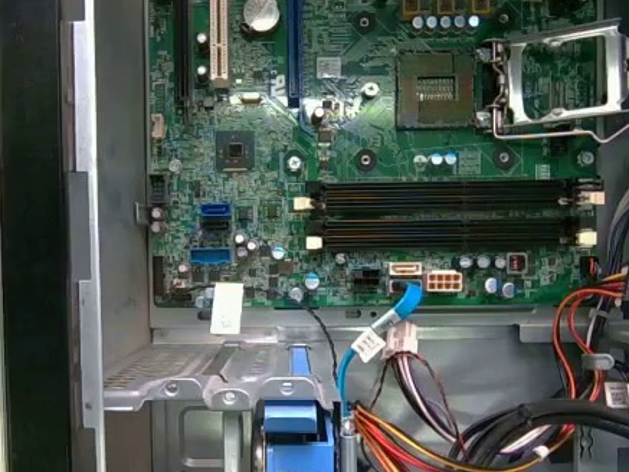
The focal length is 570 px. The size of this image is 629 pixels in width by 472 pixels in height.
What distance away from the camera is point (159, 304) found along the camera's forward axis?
12.29 inches

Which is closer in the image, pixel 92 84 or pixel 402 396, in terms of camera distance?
pixel 92 84

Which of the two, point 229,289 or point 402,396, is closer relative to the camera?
point 229,289

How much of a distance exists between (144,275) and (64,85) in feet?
0.526

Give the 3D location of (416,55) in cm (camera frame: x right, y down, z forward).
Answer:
(5.5, -9.7, 32.2)

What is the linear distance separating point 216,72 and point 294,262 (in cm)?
11.0

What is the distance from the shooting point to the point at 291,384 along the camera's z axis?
0.173 m

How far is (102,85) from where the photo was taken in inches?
9.99

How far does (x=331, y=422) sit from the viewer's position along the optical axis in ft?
0.595

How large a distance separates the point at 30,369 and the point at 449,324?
23.4 cm

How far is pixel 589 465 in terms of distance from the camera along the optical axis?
10.80 inches

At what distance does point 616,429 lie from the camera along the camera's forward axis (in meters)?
0.248

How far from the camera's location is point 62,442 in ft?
0.506

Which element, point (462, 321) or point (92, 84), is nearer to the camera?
point (92, 84)

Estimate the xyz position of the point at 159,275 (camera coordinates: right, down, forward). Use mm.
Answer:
(-86, 22, 310)

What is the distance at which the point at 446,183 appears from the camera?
0.314 metres

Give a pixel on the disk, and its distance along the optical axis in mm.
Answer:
(292, 422), 168 mm

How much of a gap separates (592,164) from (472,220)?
72mm
